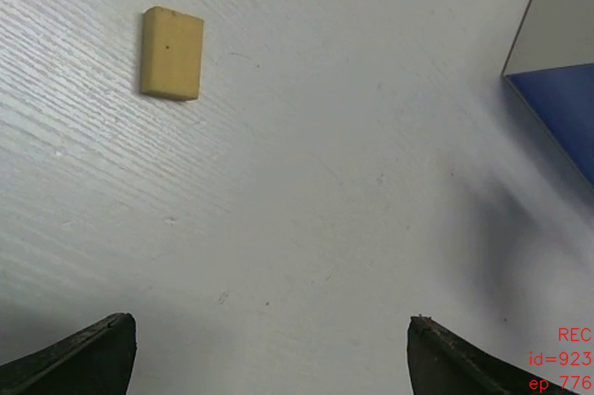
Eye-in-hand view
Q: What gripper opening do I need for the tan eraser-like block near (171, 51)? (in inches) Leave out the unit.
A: 1.0
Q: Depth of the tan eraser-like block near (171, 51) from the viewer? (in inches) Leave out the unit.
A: 7.8
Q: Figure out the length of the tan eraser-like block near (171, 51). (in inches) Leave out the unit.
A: 1.3
